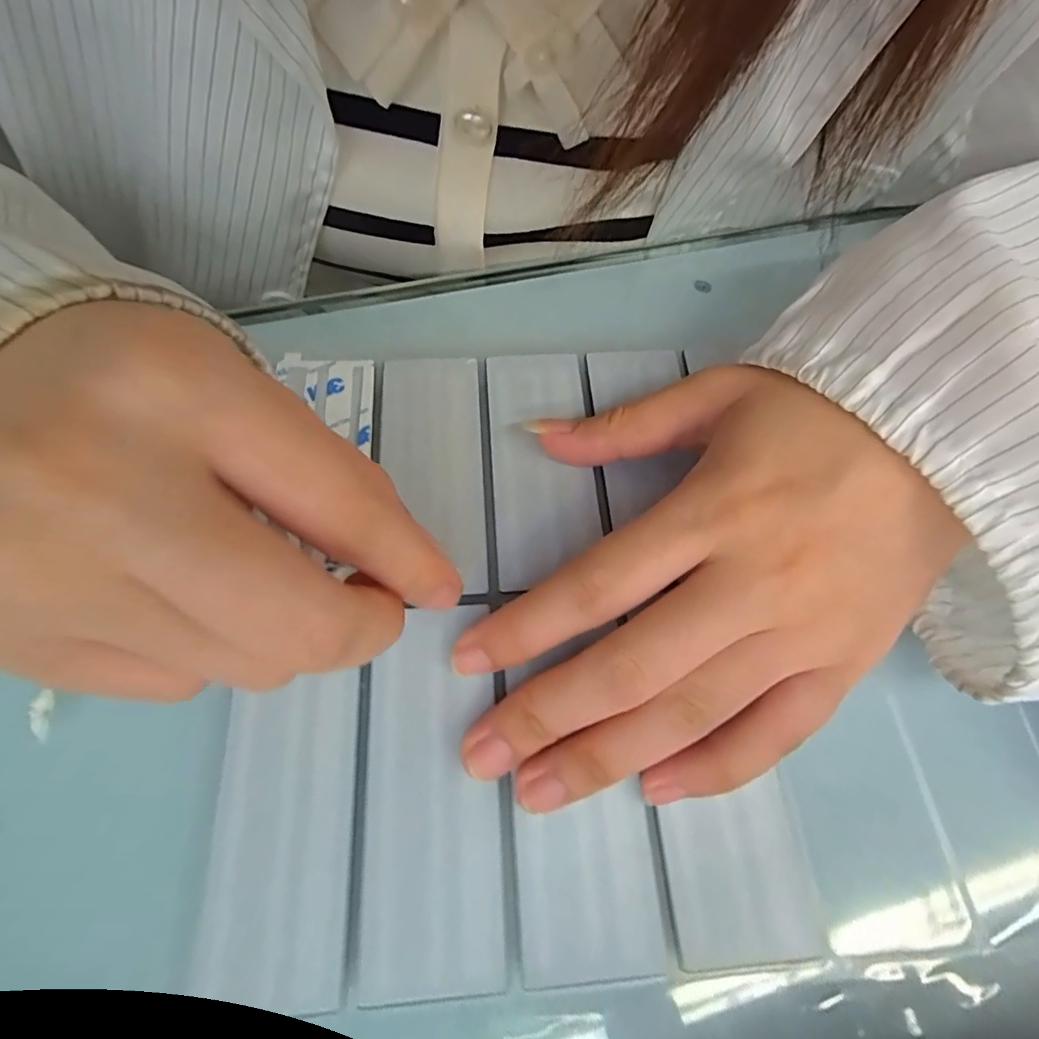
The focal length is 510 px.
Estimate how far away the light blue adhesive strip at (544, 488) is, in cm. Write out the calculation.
Edges: (513, 355), (526, 590)
Physical size: about 8.3 cm
Size in pixels = sqrt((526 - 513)^2 + (590 - 355)^2) = 235 px
Distance from the camera = focal length * physical size / size in pixels = 510 * 8.3 / 235 = 18.0 cm
